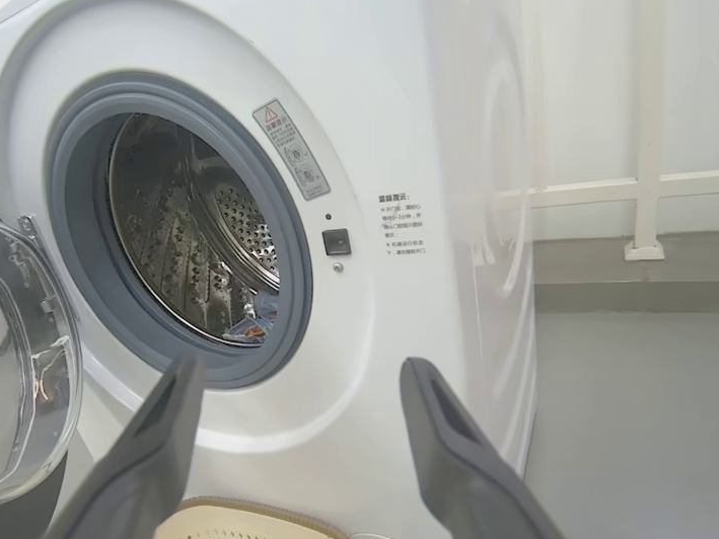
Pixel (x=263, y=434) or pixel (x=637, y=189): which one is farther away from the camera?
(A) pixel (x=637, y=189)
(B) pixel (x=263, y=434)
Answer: A
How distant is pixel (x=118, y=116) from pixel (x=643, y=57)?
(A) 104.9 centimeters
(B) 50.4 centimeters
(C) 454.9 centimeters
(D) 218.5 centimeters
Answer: A
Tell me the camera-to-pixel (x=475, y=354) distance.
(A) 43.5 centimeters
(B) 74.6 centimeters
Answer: A
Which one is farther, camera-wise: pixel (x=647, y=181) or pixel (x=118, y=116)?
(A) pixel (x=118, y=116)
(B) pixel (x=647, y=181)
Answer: B
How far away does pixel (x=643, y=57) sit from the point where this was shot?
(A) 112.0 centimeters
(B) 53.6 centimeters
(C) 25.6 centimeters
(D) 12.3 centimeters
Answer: A
